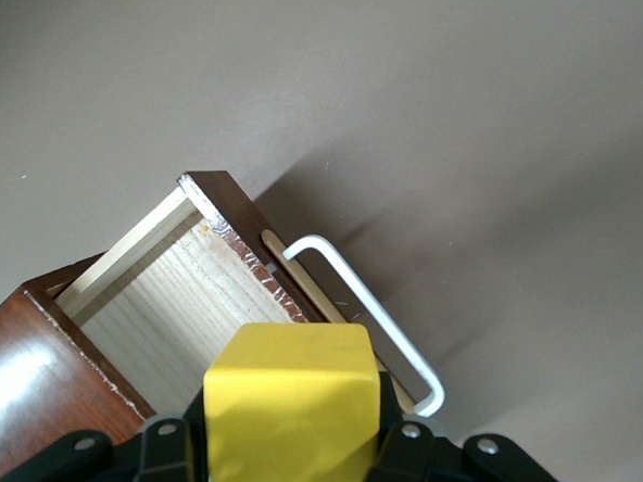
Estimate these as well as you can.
yellow block (x, y) = x=290, y=415
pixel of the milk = not in this picture
